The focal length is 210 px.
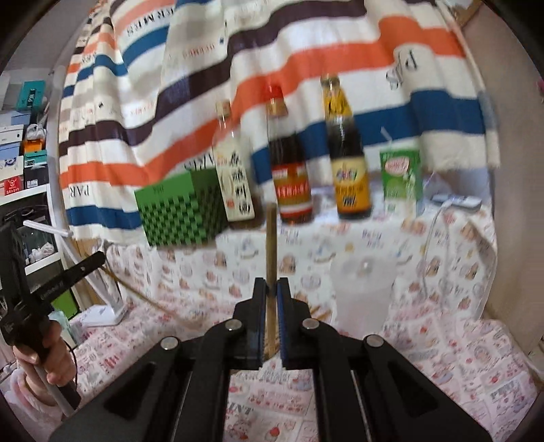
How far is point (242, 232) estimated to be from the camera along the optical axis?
0.379 meters

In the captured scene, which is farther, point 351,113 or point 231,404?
point 351,113

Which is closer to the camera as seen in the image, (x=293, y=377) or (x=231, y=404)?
(x=231, y=404)

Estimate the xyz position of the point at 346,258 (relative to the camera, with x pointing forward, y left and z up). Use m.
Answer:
(0.319, -0.124, -0.047)

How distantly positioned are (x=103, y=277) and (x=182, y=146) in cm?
52.8

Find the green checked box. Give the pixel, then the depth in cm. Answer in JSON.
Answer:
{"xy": [180, 211], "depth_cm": 35.7}

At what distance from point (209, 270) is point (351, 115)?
15.17 inches

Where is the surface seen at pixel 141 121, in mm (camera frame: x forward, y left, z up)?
(431, 351, 293)

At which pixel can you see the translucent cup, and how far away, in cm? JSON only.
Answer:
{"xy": [362, 292], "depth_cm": 22.6}

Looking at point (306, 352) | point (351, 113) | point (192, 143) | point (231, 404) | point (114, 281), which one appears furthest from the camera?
point (114, 281)

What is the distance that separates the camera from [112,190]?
444 mm

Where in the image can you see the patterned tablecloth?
(442, 356)

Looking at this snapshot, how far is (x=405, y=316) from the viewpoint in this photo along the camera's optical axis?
26.1 centimetres

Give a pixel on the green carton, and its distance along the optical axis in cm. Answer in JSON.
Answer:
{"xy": [401, 173], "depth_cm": 27.3}

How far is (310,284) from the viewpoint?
0.353 m

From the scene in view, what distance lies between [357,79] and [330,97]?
0.079 m

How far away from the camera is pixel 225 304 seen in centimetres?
41.0

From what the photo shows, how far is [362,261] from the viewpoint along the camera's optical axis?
1.017 feet

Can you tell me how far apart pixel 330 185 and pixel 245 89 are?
0.245 meters

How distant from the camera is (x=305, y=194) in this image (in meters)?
0.346

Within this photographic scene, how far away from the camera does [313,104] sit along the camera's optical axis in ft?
0.997
